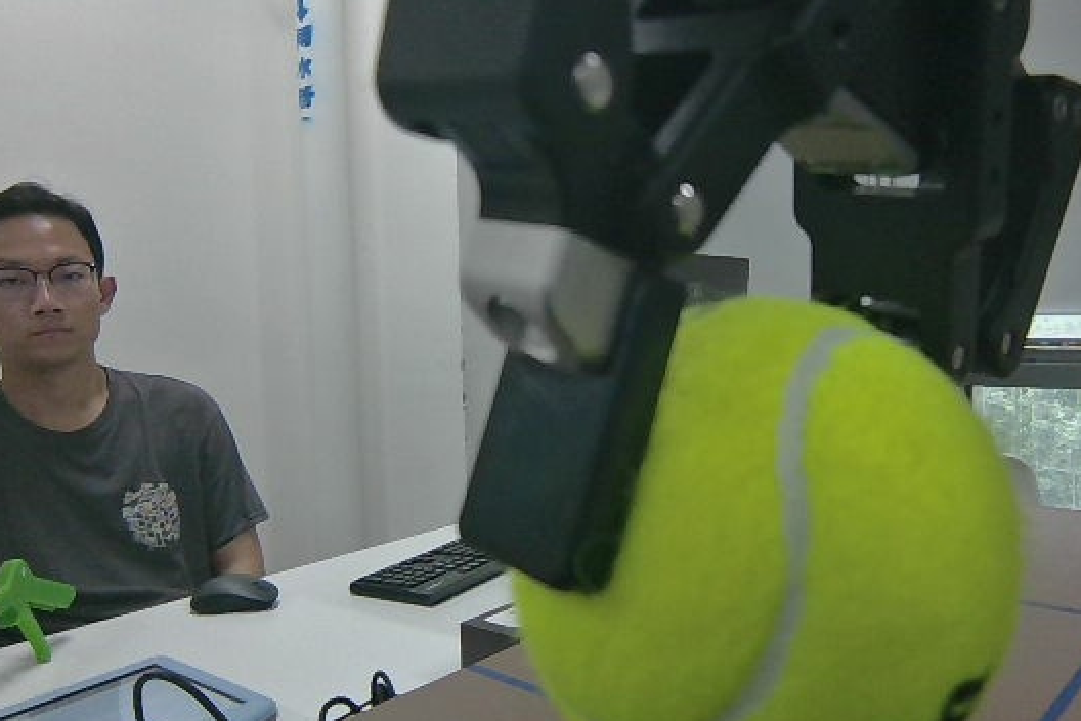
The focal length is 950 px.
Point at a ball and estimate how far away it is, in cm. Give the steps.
Location: (799, 625)
Opposite edges: (637, 479), (977, 697)
Apparent size = √((977 - 637)² + (697 - 479)²) = 404 px
Real size ≈ 5.0 cm
Depth = focal length · real size / apparent size = 950 · 5.0 / 404 = 11.8 cm
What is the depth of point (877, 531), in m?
0.110
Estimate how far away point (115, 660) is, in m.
1.047
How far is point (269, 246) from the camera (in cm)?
255.9
